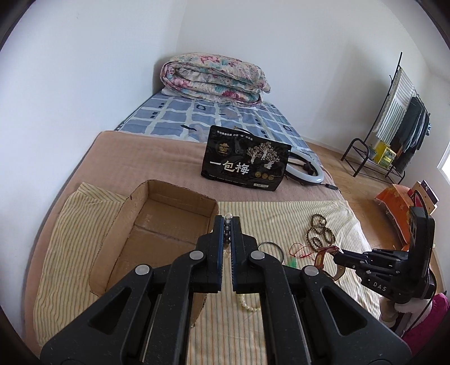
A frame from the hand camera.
1. Which horizontal direction in the frame leads the cardboard box at pixel (158, 225) to the striped cloth at pixel (86, 217)?
left
2. Which direction, right or left, gets the striped cloth at pixel (86, 217) over to the black bag at pixel (238, 157)?
right
3. Look at the striped cloth at pixel (86, 217). Is the black bag at pixel (238, 157) farther from the camera than that, or closer?
farther
4. The black bag at pixel (238, 157) is the goal: which vertical direction on screen gets the cardboard box at pixel (158, 225) there?
up
